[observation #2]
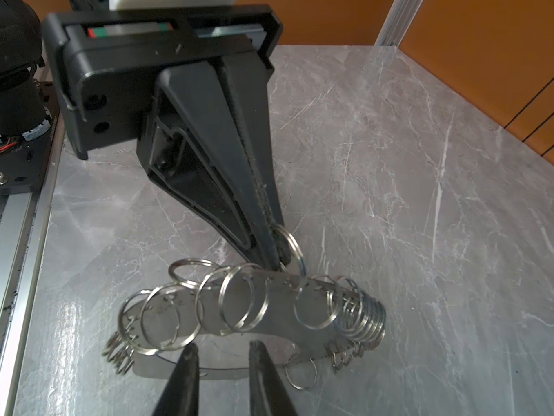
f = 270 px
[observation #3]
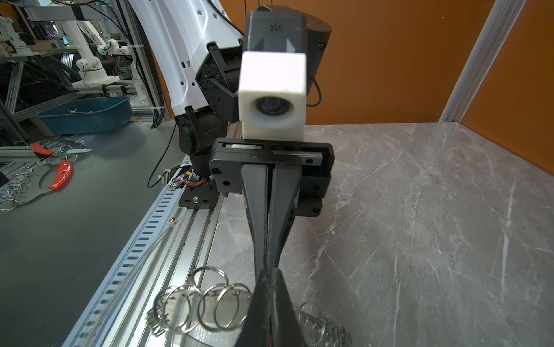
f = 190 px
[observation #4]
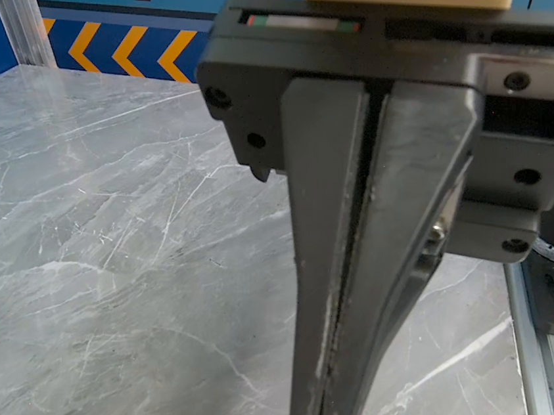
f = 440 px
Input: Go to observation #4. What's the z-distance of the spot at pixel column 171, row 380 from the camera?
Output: roughly 28.8 cm
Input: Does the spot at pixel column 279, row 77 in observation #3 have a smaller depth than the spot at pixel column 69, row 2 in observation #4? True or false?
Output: true
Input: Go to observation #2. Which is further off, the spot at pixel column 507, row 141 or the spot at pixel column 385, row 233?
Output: the spot at pixel column 507, row 141
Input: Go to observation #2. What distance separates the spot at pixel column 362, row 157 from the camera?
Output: roughly 41.4 cm
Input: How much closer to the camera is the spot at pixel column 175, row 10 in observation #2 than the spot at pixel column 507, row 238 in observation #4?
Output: 3.6 cm
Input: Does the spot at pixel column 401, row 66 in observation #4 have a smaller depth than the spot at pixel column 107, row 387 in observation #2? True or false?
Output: true
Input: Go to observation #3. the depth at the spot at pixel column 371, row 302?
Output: roughly 24.0 cm
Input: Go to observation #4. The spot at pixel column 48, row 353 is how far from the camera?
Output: roughly 30.8 cm
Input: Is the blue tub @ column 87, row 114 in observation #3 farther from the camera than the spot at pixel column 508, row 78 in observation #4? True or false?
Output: true
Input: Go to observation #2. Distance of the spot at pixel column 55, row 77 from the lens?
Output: roughly 8.2 cm
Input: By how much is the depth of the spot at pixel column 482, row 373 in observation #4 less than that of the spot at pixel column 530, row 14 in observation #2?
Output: 25.9 cm
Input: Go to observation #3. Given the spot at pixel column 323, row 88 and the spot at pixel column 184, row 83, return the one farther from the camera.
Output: the spot at pixel column 323, row 88
